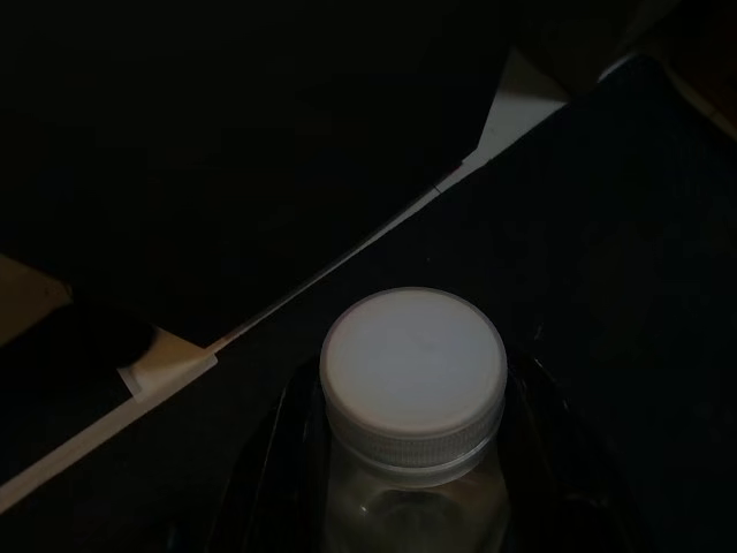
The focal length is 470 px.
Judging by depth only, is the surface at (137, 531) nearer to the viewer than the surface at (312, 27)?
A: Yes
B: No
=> B
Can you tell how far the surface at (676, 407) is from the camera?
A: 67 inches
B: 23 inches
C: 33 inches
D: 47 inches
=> B
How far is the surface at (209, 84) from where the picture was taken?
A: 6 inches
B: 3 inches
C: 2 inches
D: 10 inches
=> D
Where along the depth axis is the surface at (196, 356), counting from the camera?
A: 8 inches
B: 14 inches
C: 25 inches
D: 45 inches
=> C
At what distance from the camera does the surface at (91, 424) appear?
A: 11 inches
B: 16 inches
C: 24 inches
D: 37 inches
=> C
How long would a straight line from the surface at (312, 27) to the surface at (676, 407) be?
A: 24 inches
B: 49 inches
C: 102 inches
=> A
